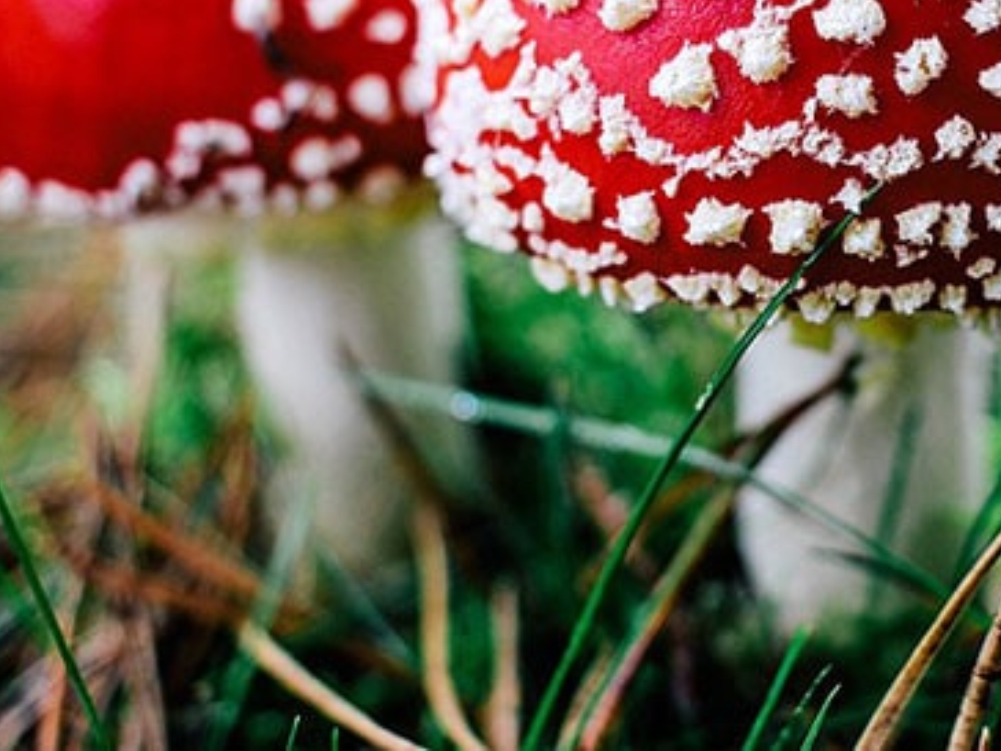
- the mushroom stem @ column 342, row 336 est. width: 2.4 centimeters.
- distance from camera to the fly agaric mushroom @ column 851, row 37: 18.3 centimeters.
